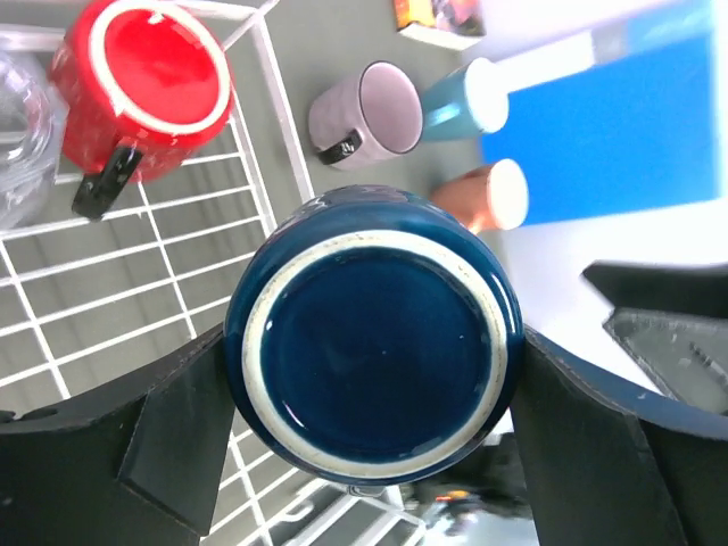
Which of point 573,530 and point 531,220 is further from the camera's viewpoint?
point 531,220

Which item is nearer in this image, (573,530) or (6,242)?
(573,530)

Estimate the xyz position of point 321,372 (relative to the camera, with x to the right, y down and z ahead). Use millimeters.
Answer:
(-13, 26, 119)

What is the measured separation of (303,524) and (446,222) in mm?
377

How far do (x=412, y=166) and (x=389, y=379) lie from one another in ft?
1.60

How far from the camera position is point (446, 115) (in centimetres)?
49.6

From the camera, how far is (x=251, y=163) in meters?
0.41

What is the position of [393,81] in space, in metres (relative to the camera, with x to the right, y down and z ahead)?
(0.023, -0.191, 0.439)

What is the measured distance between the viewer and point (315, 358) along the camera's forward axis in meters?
0.12

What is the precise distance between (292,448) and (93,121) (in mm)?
200

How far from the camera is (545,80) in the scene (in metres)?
0.61

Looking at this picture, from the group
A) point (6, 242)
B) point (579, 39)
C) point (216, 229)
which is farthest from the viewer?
point (579, 39)

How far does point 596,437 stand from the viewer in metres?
0.08

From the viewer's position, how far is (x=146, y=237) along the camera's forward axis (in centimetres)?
34.4

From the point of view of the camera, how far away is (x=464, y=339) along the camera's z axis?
117mm

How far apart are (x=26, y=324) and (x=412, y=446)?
0.938 feet

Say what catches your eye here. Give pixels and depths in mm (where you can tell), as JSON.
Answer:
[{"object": "red mug", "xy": [142, 80], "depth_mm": 225}, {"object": "mauve mug", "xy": [364, 114]}, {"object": "clear glass tumbler", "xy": [21, 125]}]

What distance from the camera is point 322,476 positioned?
0.410 ft
